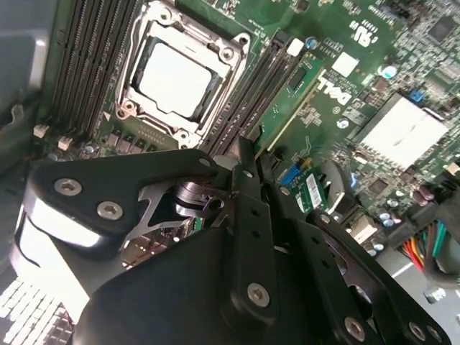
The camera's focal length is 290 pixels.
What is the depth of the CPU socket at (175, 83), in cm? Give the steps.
True span ~ 8.2 cm
Edge pixels: (158, 129), (198, 23)
Span in pixels = sqrt((198 - 158)**2 + (129 - 23)**2) = 113 px
Distance = focal length * true span / span in pixels = 290 * 8.2 / 113 = 21.0 cm
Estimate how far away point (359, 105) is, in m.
0.203
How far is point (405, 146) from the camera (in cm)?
20.2
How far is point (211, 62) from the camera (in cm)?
19.2
